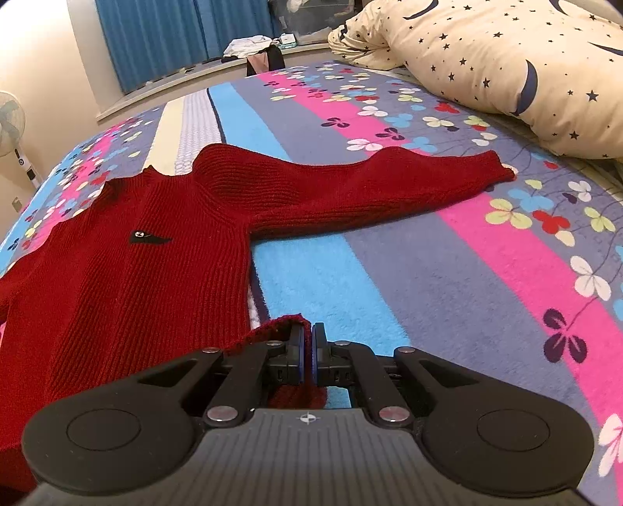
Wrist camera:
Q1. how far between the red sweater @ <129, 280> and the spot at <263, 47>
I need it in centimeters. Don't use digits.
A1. One hundred eighty-four centimetres

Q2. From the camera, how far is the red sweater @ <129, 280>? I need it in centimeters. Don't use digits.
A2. Twenty-six centimetres

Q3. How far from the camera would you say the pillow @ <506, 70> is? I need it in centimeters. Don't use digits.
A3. Thirty-nine centimetres

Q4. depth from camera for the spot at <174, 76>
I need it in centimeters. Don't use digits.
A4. One hundred seventy-two centimetres

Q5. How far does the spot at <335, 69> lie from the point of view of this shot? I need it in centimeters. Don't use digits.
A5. One hundred six centimetres

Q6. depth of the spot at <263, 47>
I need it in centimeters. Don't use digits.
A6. One hundred forty-eight centimetres

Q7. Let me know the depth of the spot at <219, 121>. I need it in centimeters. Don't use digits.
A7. Seventy-one centimetres

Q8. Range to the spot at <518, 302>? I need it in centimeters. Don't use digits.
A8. Twenty-three centimetres

